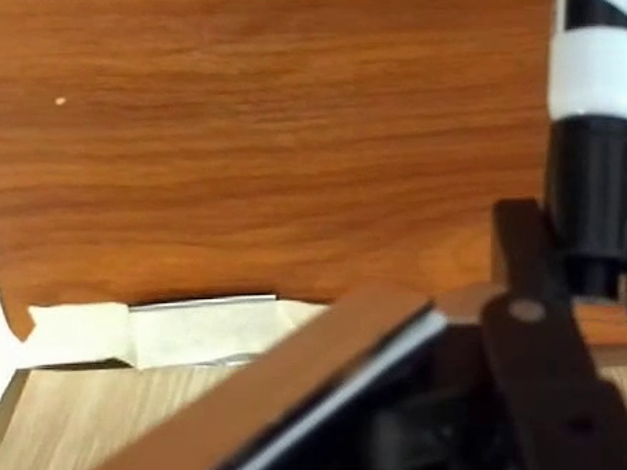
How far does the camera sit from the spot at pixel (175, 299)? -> 34.2 cm.
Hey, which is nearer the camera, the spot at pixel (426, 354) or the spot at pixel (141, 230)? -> The spot at pixel (426, 354).
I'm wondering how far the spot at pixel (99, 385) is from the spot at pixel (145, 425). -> 2.5 cm.
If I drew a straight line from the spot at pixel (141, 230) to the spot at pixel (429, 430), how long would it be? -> 22.0 cm.
